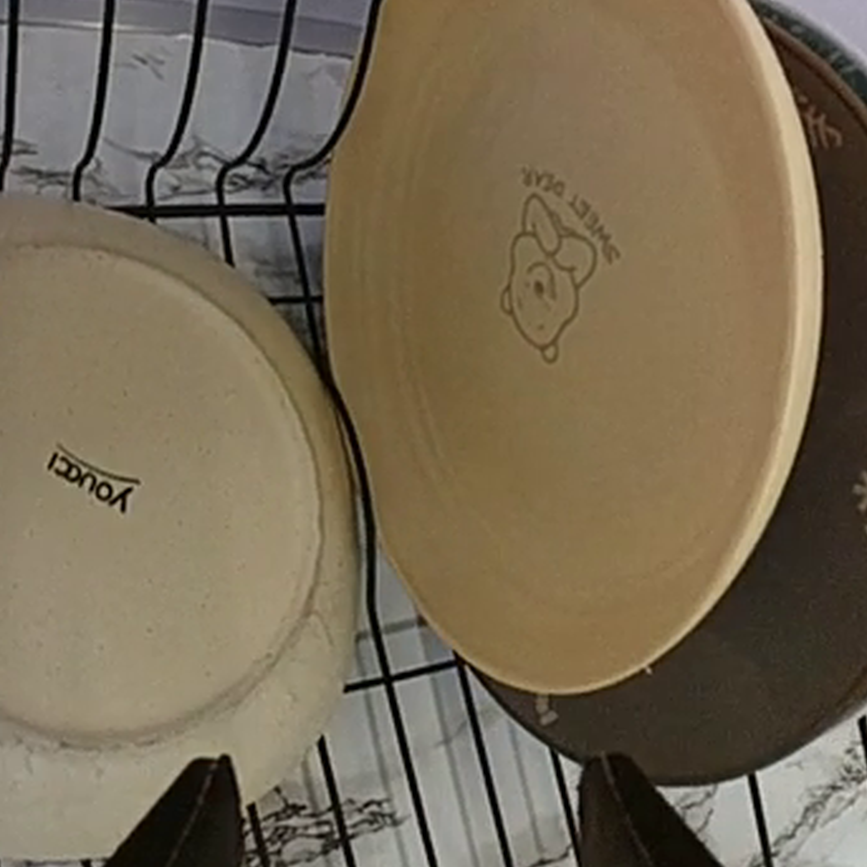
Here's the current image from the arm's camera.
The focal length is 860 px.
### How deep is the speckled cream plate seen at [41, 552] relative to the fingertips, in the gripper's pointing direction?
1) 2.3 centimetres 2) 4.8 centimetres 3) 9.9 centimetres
3) 9.9 centimetres

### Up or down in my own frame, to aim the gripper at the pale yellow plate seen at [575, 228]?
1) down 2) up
2) up

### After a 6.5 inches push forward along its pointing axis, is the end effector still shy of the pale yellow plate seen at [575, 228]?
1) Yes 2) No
2) No

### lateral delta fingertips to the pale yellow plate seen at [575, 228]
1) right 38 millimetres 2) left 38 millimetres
1) right 38 millimetres

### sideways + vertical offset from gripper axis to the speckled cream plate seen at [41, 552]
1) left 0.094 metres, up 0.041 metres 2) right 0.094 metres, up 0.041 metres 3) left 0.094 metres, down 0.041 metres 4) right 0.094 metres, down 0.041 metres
3) left 0.094 metres, down 0.041 metres

